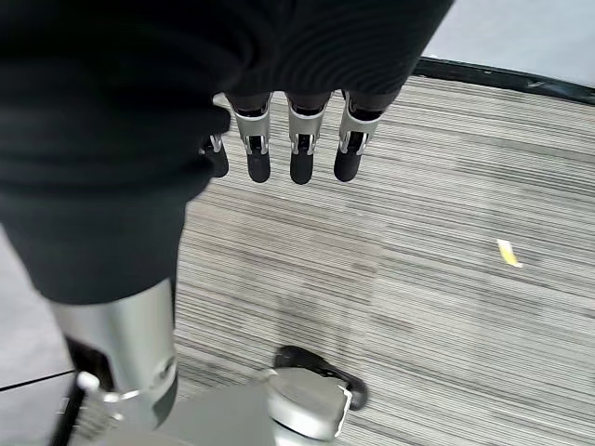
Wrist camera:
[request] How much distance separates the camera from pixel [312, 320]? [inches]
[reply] ~23.9 inches
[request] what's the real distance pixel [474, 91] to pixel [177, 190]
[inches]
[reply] ~33.1 inches
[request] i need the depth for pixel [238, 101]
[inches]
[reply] ~4.7 inches
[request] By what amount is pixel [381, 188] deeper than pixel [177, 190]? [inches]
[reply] ~23.5 inches
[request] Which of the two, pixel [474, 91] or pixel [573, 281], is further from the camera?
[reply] Pixel [474, 91]
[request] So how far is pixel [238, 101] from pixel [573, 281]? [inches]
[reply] ~29.8 inches
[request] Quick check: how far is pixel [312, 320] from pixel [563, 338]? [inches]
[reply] ~18.8 inches
